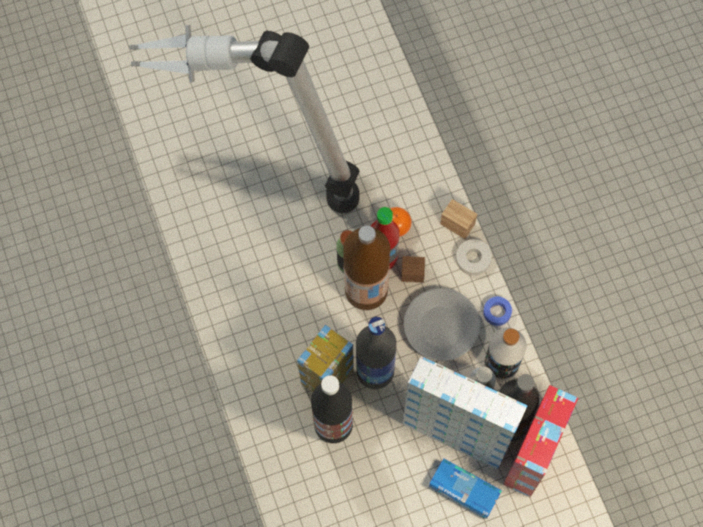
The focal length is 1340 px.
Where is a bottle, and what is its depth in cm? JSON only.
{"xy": [366, 268], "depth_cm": 249.1}
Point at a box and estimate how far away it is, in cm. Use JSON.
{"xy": [460, 412], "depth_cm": 235.2}
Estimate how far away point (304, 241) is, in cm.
276.7
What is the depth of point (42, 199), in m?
3.50
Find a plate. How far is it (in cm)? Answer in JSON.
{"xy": [441, 324], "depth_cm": 269.8}
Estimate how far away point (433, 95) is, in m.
3.59
